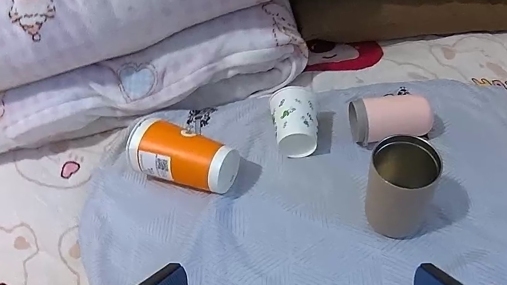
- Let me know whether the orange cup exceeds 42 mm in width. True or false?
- True
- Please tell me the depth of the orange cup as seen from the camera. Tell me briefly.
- 445 mm, roughly.
